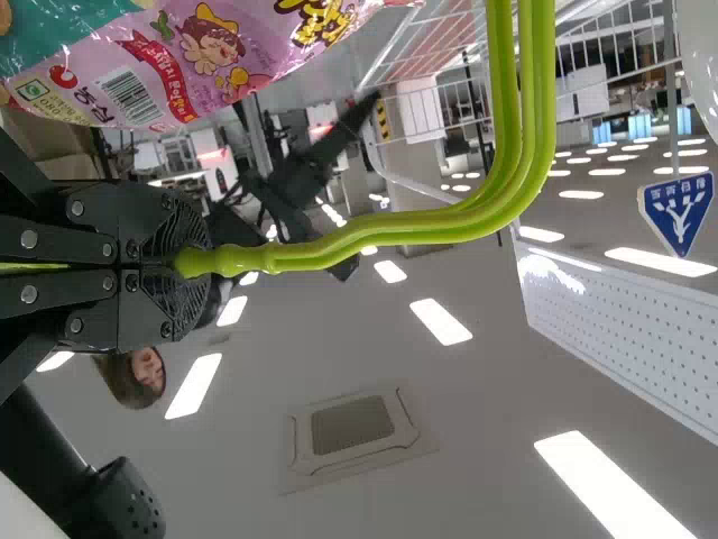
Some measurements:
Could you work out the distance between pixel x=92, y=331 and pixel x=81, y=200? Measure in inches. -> 1.5 inches.
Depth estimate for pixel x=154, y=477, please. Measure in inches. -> 110.7 inches.
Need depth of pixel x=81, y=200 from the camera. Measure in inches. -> 5.0 inches.
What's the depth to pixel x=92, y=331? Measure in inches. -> 5.2 inches.
